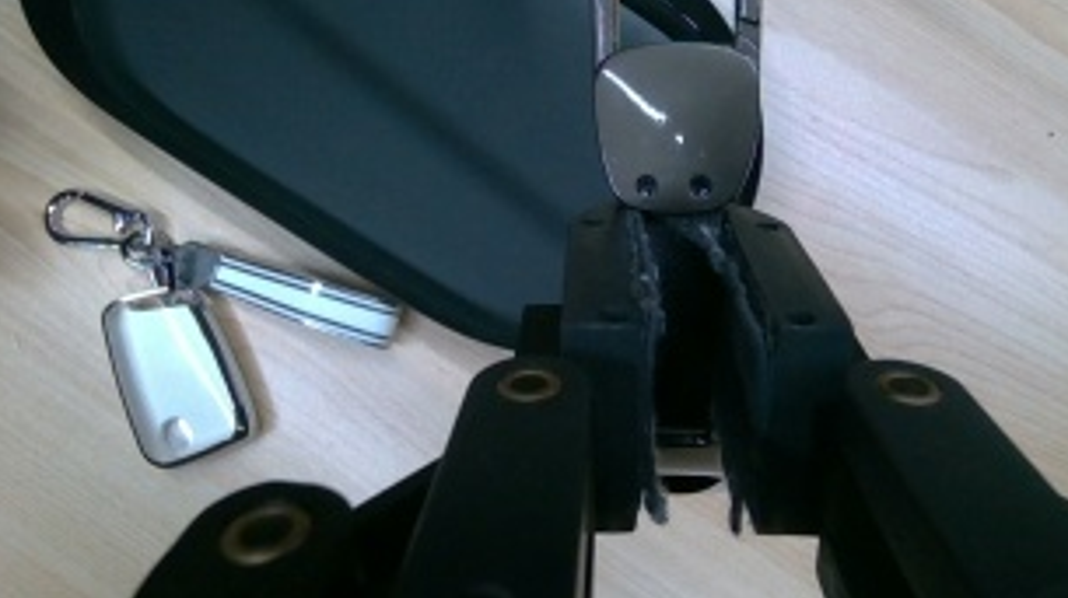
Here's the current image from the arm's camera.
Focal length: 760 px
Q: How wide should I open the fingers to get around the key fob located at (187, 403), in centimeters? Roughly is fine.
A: 4
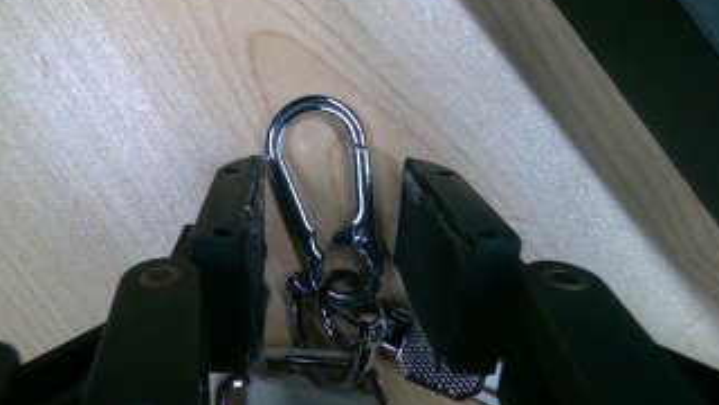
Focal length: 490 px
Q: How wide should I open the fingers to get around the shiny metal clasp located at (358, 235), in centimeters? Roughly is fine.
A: 2
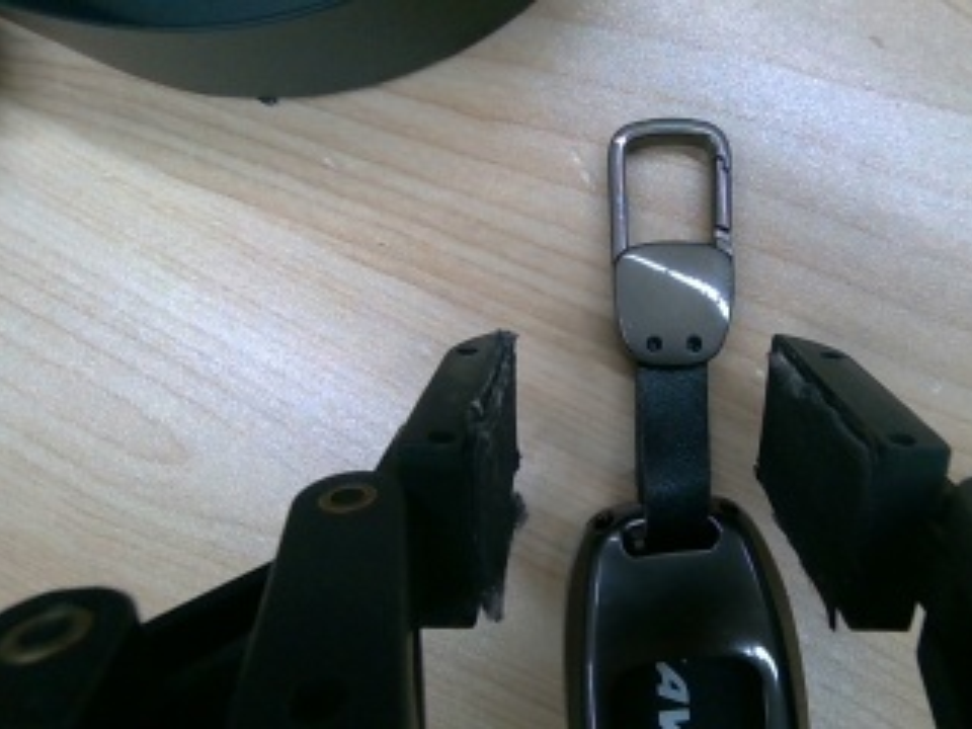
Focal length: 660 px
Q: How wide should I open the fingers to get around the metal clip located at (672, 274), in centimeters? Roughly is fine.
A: 2
